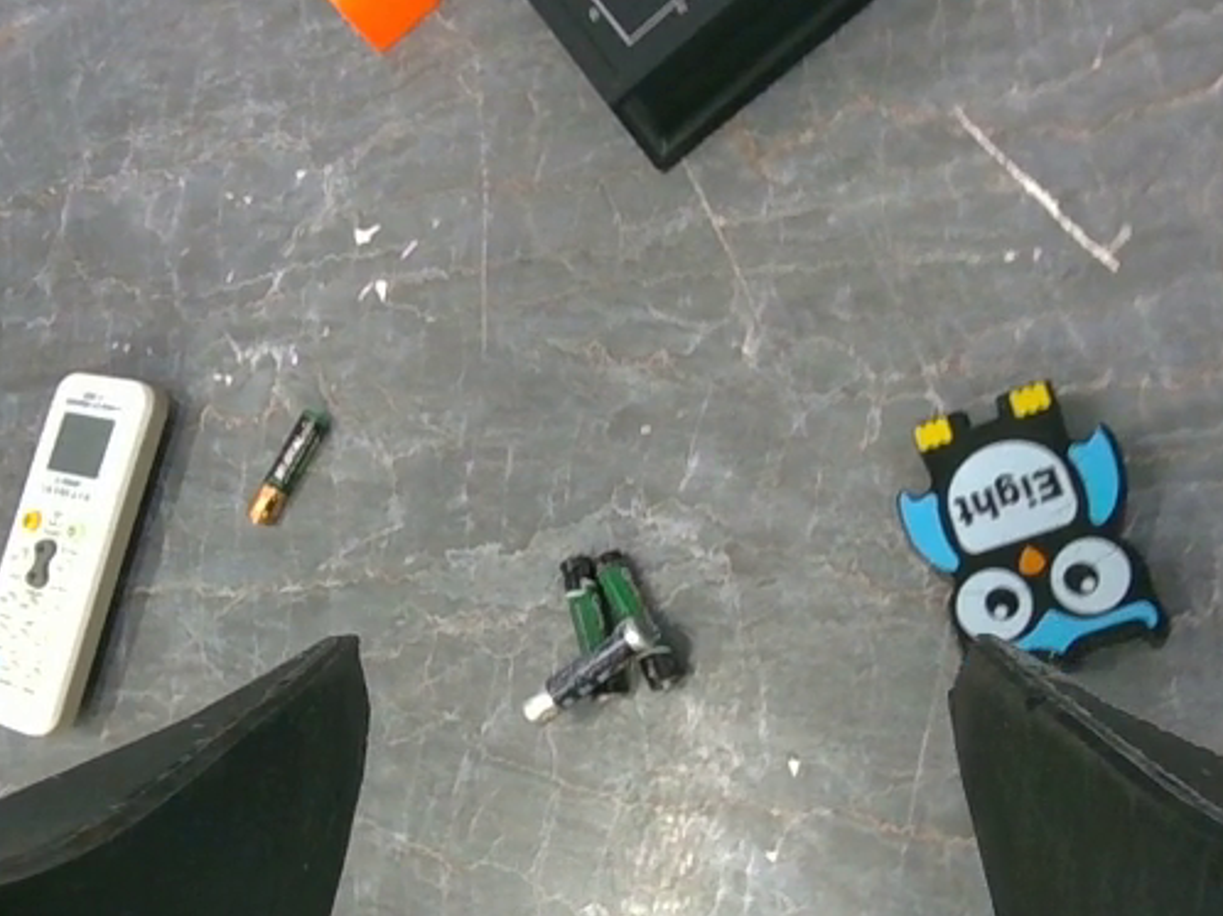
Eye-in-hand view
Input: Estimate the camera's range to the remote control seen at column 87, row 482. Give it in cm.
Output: approx. 38.1 cm
